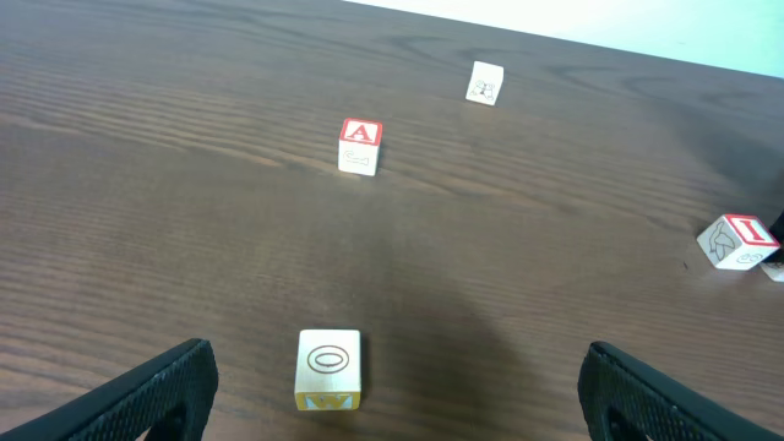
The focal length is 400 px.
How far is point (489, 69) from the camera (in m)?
0.392
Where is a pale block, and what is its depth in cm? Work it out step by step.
Pixel: (485, 81)
Endpoints: (480, 101), (490, 63)
Span in the image = sqrt((490 - 480)**2 + (101 - 63)**2) = 39 px
Real span ~ 3.7 cm
Depth = focal length * real span / span in the image = 400 * 3.7 / 39 = 37.9 cm
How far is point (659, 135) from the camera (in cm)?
41.6
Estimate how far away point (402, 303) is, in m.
0.246
